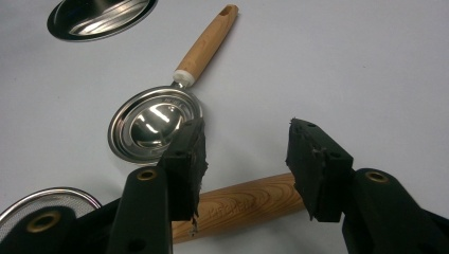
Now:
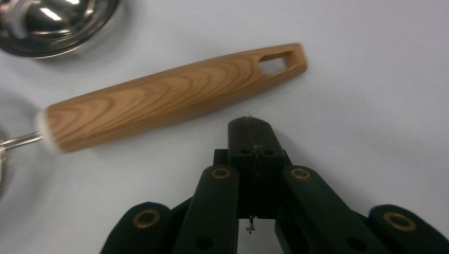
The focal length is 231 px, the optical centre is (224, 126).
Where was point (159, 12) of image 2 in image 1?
[225, 126]
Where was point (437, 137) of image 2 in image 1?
out of view
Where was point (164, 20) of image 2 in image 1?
[229, 133]
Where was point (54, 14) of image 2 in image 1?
[153, 128]
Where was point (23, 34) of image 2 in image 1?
[130, 142]
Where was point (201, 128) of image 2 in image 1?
[256, 232]
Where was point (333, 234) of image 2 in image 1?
on the gripper
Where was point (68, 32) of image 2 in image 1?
[160, 143]
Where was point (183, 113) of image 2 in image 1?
[246, 223]
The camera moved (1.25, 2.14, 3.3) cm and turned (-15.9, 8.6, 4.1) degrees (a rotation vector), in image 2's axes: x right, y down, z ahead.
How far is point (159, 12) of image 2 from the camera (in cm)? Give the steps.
Match in image 1: (225, 126)
Lens distortion: small
Without the rotation = (225, 126) rotated by (15.9, -8.6, -4.1) degrees = (187, 61)
Disparity in y = 61 − 12 = 49 px
Pixels from centre = 61 − 126 = -65 px
Depth = (focal length × move down − pixels from centre × move ahead) ÷ disparity = (231 × 2.14 − (-65) × 3.3) ÷ 49 = (494.34 − (-214.5)) ÷ 49 = 708.84 ÷ 49 = 14.5 cm
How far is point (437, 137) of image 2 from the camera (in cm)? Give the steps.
Match in image 1: out of view, so can't triangulate
Estimated depth ≈ 11.9 cm
